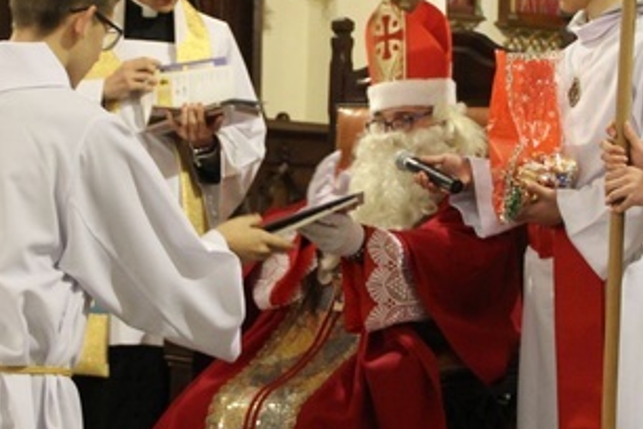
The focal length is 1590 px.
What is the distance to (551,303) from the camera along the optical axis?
4.09 m

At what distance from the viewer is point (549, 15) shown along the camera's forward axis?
11154 mm

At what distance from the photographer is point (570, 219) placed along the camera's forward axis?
398cm

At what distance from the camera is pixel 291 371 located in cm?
420

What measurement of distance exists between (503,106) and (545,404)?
0.76 metres

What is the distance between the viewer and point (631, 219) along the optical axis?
147 inches

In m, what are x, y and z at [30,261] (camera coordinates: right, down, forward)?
(-0.52, 0.09, 2.85)

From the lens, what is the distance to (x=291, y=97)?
9.62 meters

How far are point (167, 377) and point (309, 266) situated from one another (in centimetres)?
79

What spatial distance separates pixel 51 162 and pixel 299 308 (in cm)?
164

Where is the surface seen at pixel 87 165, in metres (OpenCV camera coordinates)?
(-0.43, -0.09, 2.91)

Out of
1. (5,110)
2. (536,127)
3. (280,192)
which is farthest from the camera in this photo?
(280,192)

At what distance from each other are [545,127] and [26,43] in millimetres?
1509

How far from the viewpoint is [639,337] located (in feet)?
13.3

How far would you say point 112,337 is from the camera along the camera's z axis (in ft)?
15.2

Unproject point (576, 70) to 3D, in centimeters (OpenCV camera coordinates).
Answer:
(65, -37, 412)

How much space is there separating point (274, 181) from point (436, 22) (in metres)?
3.21

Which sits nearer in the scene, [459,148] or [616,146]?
[616,146]

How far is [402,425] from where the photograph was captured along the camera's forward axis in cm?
398

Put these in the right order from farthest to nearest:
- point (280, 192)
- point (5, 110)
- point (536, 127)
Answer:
point (280, 192) → point (536, 127) → point (5, 110)

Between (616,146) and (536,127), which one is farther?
(536,127)

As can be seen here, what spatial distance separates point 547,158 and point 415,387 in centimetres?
66
